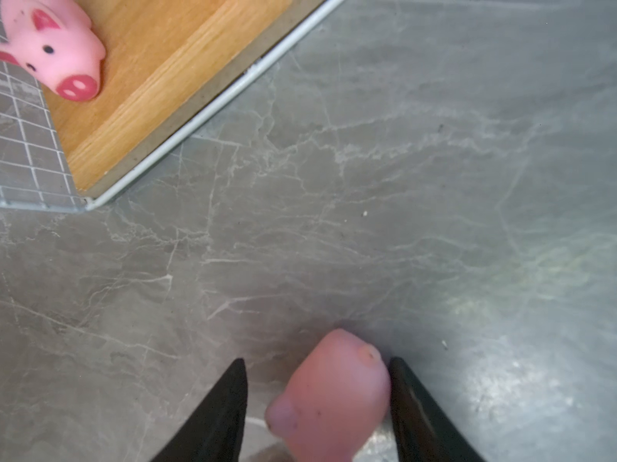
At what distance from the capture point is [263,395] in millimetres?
116

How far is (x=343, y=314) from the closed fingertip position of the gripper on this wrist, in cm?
2.2

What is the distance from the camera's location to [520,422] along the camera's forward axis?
8.6 cm

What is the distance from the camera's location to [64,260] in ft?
0.51

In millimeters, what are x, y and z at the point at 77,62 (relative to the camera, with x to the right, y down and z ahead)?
(-100, -69, 114)

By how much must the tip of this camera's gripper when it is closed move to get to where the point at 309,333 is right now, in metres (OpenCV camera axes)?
(-0.002, -0.008, 0.013)

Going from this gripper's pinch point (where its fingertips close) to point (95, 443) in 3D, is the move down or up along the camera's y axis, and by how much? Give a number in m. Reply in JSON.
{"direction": "down", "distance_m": 0.060}

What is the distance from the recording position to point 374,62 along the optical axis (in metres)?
0.10

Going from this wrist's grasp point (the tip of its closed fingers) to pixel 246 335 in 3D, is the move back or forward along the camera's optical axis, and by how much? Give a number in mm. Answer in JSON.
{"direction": "forward", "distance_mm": 22}

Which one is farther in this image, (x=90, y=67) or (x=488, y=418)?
(x=90, y=67)

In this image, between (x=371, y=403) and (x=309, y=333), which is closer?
(x=371, y=403)

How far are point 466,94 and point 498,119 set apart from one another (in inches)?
0.54

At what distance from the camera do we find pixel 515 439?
0.09 metres

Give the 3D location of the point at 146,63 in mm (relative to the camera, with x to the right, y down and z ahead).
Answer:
(-74, -72, 120)

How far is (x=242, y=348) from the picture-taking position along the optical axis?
11.9 cm

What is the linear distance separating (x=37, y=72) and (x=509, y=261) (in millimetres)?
199

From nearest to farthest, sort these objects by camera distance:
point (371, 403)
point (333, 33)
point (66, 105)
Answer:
1. point (371, 403)
2. point (333, 33)
3. point (66, 105)

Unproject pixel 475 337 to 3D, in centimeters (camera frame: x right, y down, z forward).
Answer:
(5.8, 3.5, 9.0)

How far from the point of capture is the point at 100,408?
146mm

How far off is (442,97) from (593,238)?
0.07m

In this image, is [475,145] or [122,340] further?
[122,340]

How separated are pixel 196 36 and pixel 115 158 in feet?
0.21

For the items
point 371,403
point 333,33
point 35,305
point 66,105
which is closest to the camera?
point 371,403

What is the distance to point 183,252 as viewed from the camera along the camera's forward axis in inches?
5.09

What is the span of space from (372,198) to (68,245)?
0.571 ft

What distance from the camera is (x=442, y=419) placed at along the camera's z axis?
6.6cm

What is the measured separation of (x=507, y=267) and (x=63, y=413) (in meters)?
0.23
